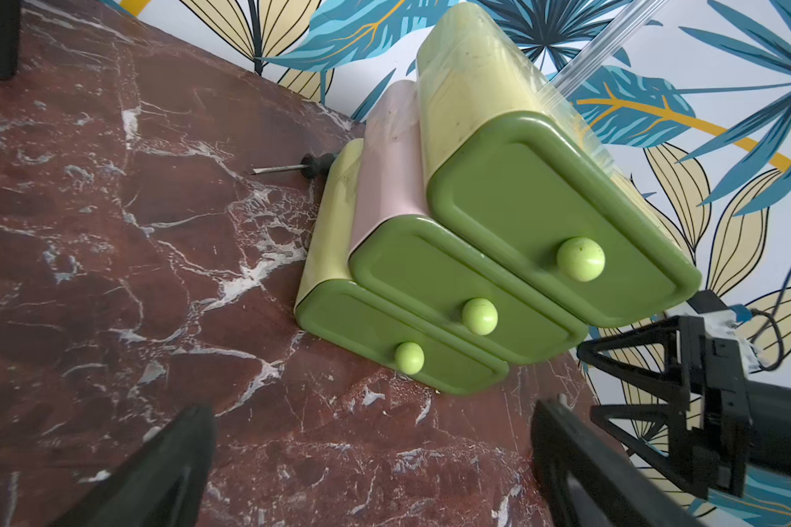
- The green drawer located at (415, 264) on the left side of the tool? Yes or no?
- no
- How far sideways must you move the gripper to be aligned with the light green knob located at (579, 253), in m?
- Around 0.111 metres to the right.
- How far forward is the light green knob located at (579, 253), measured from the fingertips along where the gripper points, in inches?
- Roughly 3.6 inches ahead of the tips.
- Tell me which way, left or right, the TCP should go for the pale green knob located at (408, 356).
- Easy: right.
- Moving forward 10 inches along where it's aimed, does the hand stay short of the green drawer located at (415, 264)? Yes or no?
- no
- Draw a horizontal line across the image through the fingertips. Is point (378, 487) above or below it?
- Point (378, 487) appears below the fingertips in the image.
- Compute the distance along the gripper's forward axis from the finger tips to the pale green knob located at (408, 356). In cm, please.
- That'd be 12.5 centimetres.
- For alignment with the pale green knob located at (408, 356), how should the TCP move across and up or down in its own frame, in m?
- Move the gripper 0.028 metres to the right and 0.113 metres down.
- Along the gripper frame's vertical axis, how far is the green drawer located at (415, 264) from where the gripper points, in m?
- The up/down move of the end effector in its own frame that lines it up with the green drawer located at (415, 264) is 0.030 metres down.
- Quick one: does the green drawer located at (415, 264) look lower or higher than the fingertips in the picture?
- The green drawer located at (415, 264) is higher in the picture.
